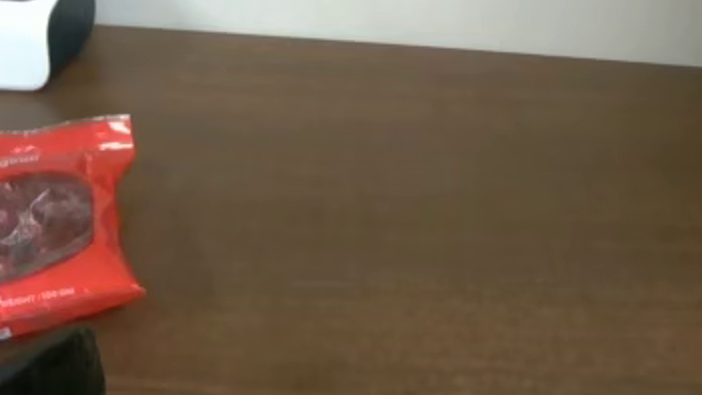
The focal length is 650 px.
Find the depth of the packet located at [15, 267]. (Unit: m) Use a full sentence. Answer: The estimated depth of the packet located at [15, 267] from the camera is 0.292 metres.
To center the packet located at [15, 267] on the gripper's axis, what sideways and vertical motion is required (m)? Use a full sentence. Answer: Aligning the claw with the packet located at [15, 267] in the tool frame takes 0.181 metres left and 0.109 metres down.
